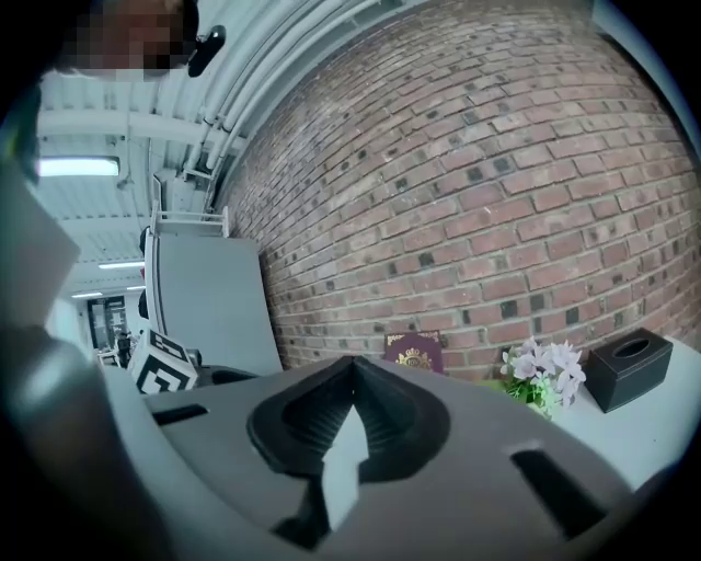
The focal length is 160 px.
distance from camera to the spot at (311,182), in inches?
Close to 25.7 in.

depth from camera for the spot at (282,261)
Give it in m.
The spot at (282,261) sits about 0.814 m away.

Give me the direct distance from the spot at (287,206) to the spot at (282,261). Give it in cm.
Looks like 28.0 cm.

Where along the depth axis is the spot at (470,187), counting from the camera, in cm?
34.0 cm, roughly.

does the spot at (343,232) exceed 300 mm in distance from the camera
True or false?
True

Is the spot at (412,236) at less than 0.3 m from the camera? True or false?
False

